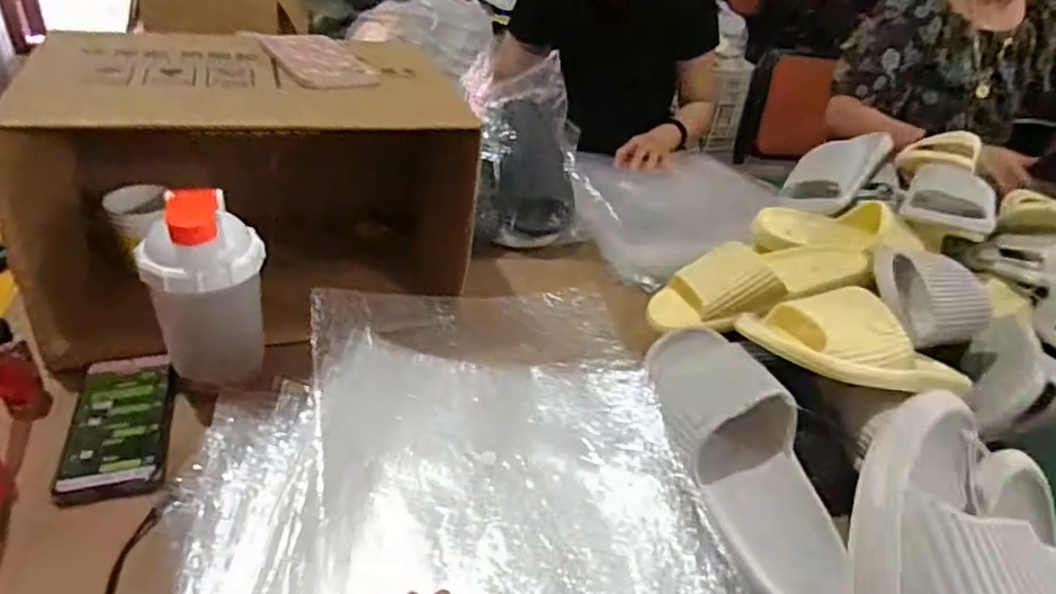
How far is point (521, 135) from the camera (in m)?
0.96
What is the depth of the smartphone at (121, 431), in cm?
59.0
